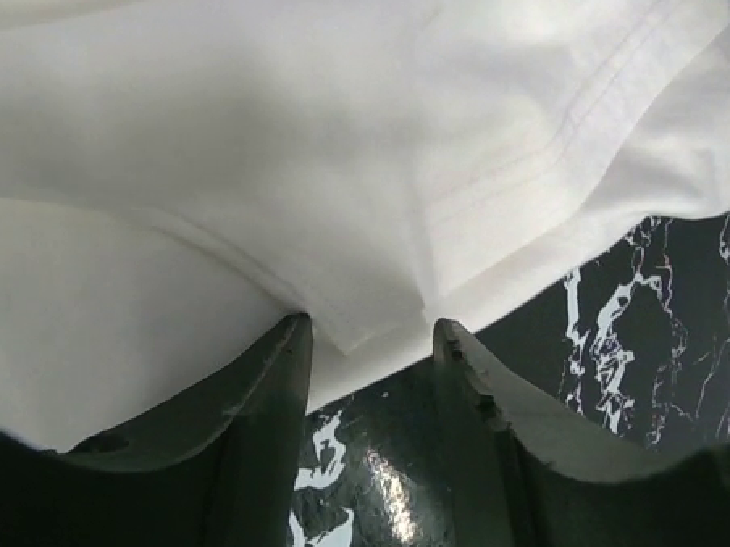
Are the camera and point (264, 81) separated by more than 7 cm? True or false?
True
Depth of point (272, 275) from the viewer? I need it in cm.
14.1 cm
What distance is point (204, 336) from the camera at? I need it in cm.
13.7 cm
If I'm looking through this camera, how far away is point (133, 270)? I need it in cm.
12.5 cm
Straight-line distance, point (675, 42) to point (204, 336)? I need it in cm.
16.7 cm
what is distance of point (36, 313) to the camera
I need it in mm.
115 mm
